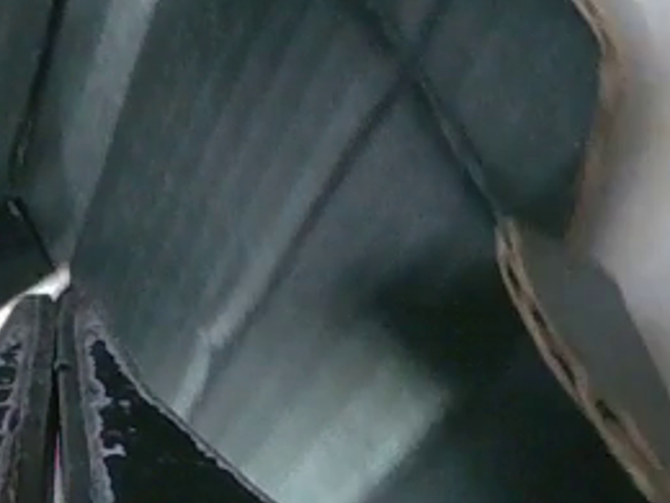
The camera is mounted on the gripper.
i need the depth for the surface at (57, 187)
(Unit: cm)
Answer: Close to 22.1 centimeters.
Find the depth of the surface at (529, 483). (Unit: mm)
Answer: Somewhere near 109 millimeters.
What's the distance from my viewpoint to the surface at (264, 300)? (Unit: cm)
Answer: The surface at (264, 300) sits about 15.7 centimeters away.
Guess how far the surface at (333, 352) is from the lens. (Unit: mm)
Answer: The depth is 142 millimeters.
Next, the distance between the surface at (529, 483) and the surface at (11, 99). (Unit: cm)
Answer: ~14.2 centimeters
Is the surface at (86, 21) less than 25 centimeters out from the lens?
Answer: yep
